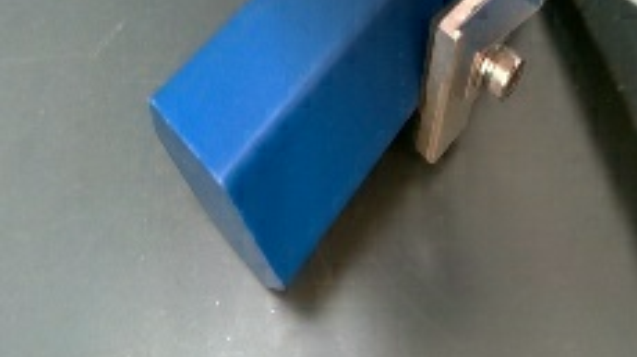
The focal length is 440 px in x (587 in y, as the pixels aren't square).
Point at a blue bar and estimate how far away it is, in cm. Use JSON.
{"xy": [278, 120], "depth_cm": 10.2}
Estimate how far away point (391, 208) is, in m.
0.138
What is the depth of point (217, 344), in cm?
12.2
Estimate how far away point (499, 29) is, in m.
0.124
